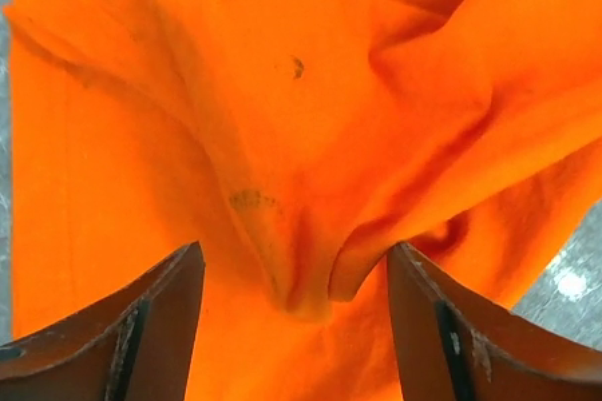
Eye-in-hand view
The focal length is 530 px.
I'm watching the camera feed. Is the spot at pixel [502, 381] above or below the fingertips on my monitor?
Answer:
below
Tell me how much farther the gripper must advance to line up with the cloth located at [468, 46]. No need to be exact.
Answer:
6 cm
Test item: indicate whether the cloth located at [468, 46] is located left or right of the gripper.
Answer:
right
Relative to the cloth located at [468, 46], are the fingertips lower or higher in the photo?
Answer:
lower
